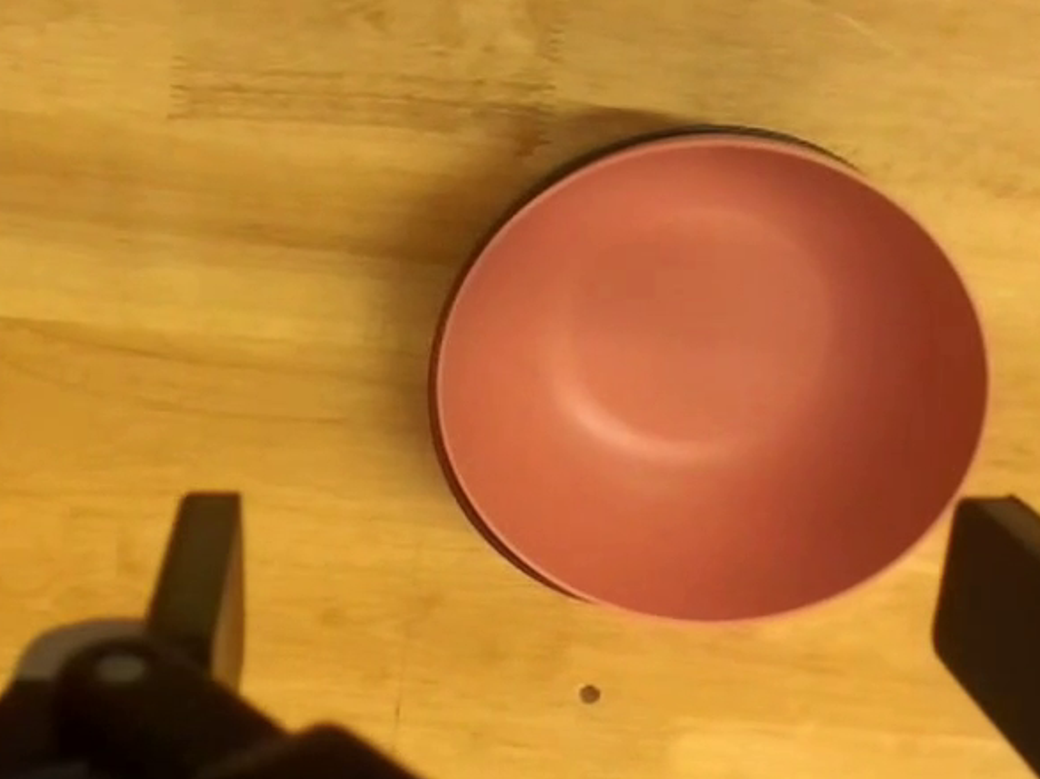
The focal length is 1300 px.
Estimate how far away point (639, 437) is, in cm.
51.3
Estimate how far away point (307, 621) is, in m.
0.544
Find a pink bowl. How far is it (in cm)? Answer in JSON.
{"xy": [709, 368], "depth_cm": 50.3}
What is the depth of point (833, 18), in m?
0.458
